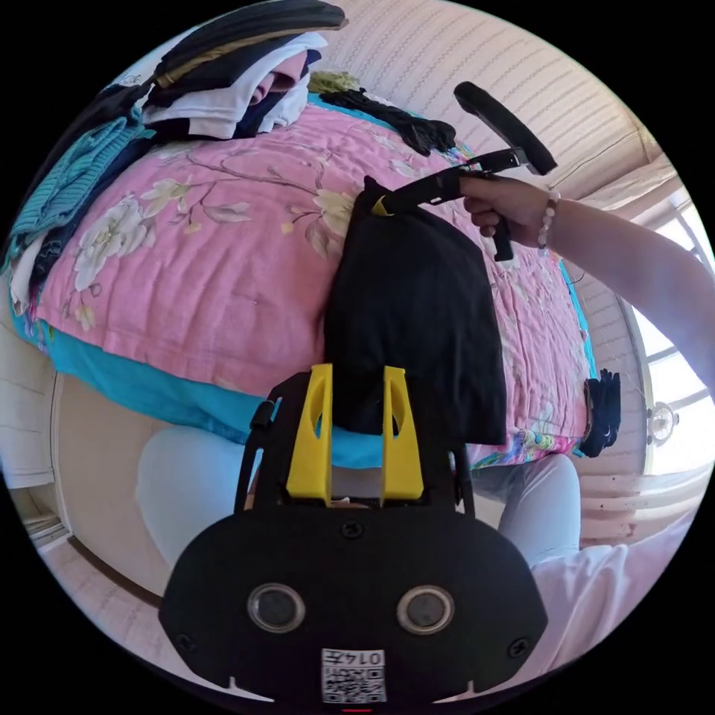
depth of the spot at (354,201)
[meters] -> About 0.216 m
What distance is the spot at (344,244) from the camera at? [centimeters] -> About 19.5 cm
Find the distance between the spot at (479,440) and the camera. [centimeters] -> About 21.9 cm
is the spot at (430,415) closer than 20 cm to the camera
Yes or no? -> Yes
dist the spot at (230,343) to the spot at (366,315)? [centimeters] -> About 11.4 cm
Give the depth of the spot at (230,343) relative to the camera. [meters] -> About 0.145 m
